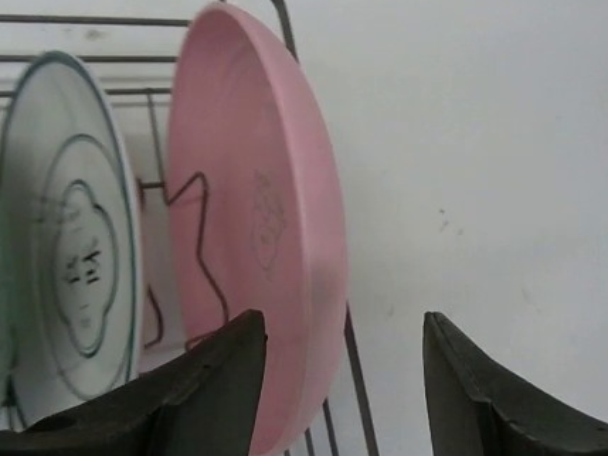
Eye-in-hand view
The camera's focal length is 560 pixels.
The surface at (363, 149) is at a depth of 410 mm.
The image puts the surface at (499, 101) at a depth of 460 mm.
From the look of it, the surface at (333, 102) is 416 mm from the camera.
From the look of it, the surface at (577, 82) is 493 mm from the camera.
